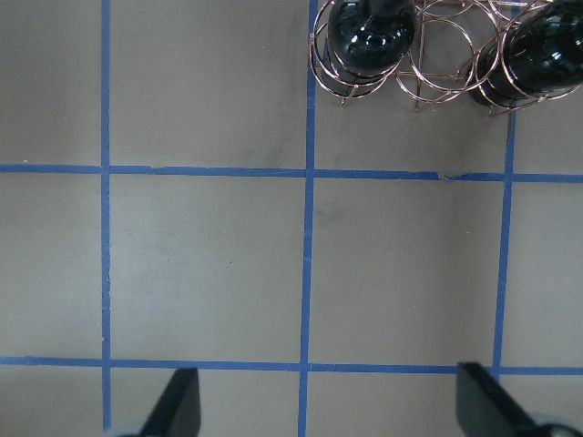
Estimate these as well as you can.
Relative to the gripper, the bottle @ column 371, row 32 is on the right.
The forward distance from the fingertips along the approach axis to the bottle @ column 371, row 32 is 17.2 centimetres.
The tool-frame vertical offset from the gripper line to the bottle @ column 371, row 32 comes out to 18.3 centimetres up.
